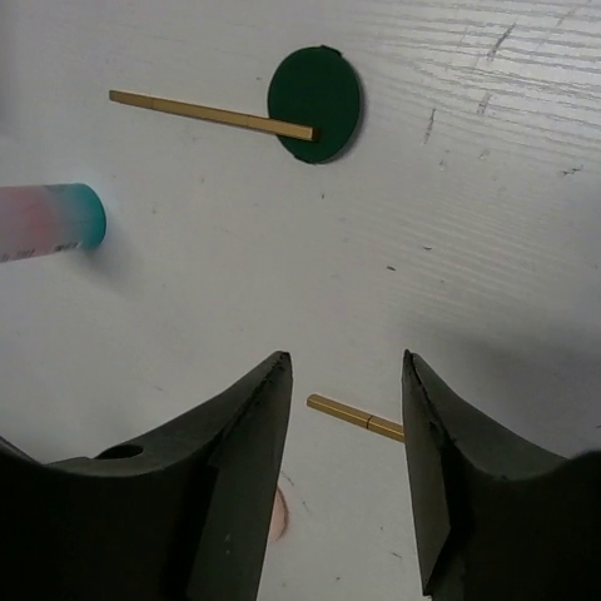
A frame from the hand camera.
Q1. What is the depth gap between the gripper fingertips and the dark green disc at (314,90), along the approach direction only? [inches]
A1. About 5.8 inches.

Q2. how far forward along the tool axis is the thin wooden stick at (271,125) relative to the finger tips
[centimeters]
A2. About 14.2 centimeters, forward only.

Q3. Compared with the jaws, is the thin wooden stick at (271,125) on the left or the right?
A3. Confirmed: left.

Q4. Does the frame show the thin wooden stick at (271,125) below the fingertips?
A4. No.

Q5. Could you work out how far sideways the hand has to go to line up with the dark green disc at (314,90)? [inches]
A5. About 0.8 inches left.

